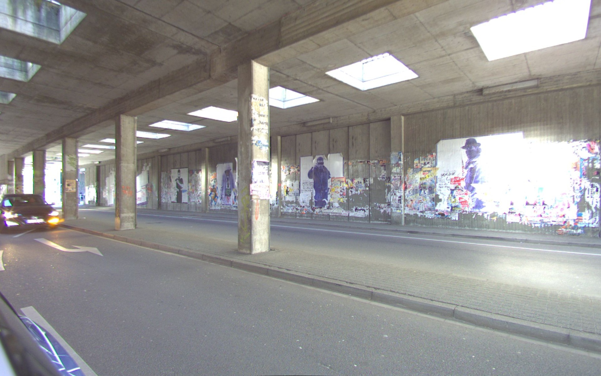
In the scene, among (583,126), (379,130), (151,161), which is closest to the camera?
(583,126)

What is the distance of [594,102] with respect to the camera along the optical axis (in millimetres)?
9302

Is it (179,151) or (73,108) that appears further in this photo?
(179,151)

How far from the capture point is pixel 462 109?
11643 millimetres

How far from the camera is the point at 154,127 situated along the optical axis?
656 inches

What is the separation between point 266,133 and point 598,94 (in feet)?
32.8

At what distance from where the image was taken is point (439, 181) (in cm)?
1210

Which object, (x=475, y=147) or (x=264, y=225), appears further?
(x=475, y=147)

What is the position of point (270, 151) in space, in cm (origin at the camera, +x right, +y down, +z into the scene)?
(-57, -79, 711)

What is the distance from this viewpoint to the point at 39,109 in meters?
12.8

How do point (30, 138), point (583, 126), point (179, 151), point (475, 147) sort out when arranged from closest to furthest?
point (583, 126)
point (475, 147)
point (30, 138)
point (179, 151)

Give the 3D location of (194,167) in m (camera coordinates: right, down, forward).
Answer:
(-7.62, -1.44, 23.41)

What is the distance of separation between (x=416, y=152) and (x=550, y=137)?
4.20 meters

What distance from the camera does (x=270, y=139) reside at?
7090mm

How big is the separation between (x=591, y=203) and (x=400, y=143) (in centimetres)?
618

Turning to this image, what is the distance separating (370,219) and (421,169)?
3.10 metres

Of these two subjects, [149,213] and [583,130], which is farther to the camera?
[149,213]

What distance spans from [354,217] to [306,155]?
13.7ft

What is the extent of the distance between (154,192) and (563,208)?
27.4m

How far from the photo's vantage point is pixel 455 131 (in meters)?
11.7

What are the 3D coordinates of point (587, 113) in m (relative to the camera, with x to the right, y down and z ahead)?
(8.78, -2.14, 9.42)

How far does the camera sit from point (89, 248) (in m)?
8.38

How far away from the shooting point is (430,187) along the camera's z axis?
484 inches
